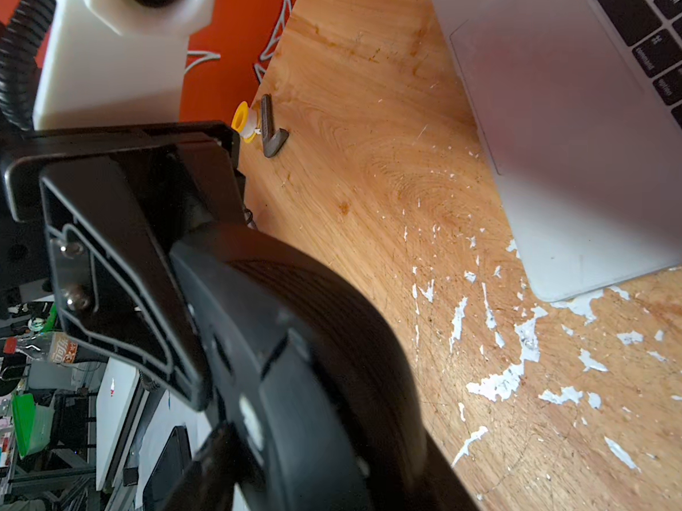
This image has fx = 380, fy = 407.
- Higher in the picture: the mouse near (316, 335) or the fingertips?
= the mouse near (316, 335)
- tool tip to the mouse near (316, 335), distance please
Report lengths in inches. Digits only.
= 1.7
